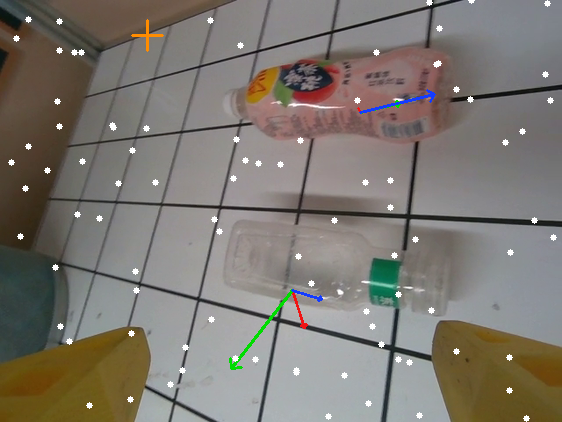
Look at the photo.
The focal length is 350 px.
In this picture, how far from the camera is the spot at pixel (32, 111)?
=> 641 millimeters.
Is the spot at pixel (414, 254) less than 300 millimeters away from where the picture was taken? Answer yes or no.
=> Yes.
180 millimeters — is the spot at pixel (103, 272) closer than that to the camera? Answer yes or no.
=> No.
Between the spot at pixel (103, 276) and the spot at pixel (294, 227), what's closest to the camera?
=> The spot at pixel (294, 227).
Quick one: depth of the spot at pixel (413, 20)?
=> 320 millimeters.
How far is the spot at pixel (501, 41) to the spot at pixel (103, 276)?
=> 501 millimeters.
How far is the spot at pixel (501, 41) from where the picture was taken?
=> 273 millimeters.
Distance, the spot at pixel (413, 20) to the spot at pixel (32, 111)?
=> 669 millimeters.
